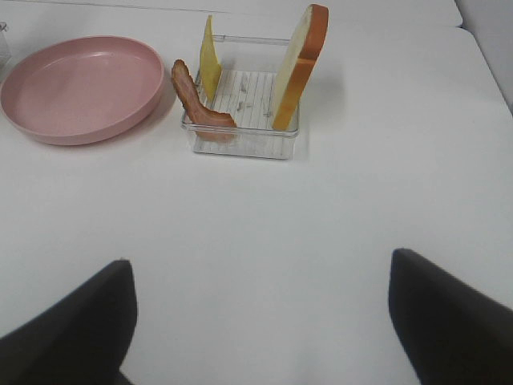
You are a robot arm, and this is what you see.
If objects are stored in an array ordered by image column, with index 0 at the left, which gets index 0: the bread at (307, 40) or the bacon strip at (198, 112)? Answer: the bacon strip
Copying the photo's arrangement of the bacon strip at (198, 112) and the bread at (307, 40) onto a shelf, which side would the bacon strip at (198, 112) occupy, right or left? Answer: left
